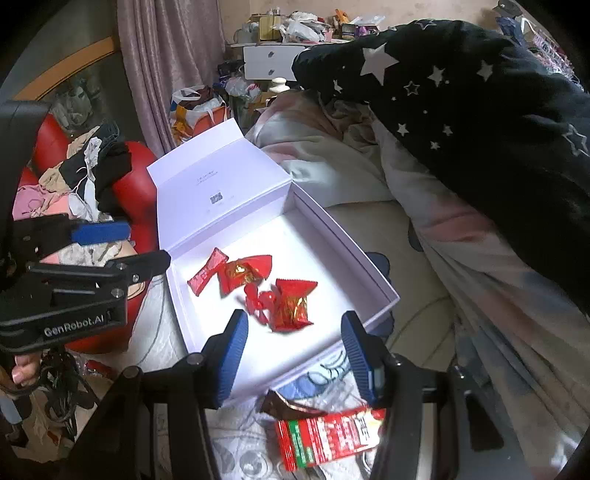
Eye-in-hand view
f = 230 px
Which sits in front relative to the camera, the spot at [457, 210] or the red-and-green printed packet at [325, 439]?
red-and-green printed packet at [325, 439]
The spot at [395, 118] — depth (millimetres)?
220
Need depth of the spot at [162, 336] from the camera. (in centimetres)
27.5
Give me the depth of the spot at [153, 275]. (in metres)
0.138
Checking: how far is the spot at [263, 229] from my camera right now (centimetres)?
35.3
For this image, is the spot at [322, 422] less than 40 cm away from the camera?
yep
